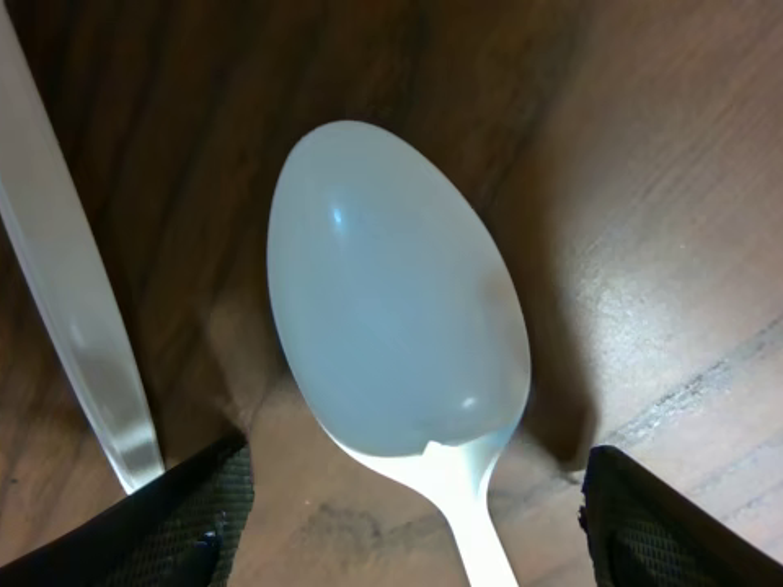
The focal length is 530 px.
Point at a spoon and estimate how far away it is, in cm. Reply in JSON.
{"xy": [398, 320], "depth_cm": 8.2}
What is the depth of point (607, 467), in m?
0.090
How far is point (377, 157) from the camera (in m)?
0.071
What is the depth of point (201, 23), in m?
0.064
